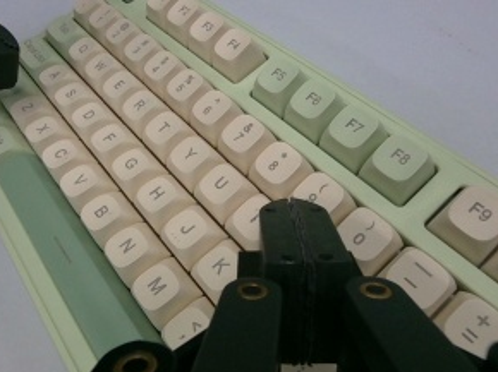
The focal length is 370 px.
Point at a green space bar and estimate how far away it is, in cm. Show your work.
Pixel: (112, 321)
Endpoints: (48, 270), (92, 241)
Apparent size = sqrt((92 - 48)^2 + (270 - 241)^2) = 53 px
Real size: about 1.8 cm
Distance = focal length * real size / apparent size = 370 * 1.8 / 53 = 12.6 cm
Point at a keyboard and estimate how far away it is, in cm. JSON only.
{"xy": [167, 124], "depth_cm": 15.0}
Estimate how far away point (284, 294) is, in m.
0.08
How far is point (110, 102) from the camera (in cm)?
16.6
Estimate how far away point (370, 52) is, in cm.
19.8
